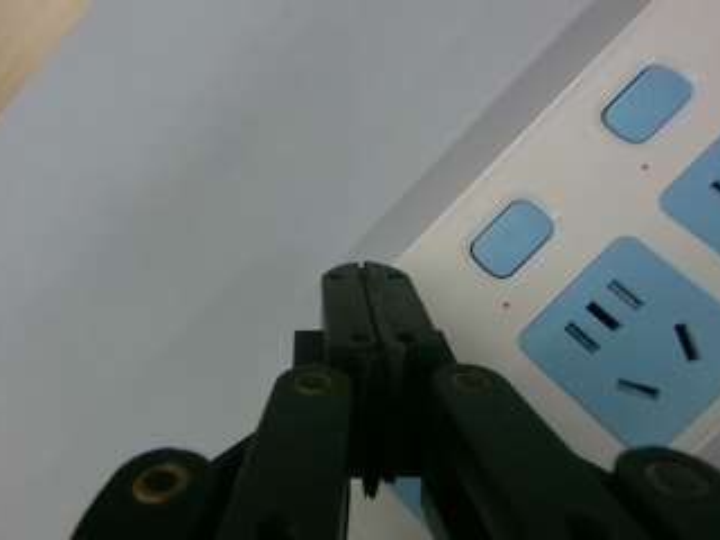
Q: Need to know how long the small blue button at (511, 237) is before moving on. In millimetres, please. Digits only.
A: 18
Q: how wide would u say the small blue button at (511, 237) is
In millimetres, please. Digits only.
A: 11
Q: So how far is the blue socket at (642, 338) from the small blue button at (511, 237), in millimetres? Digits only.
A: 34
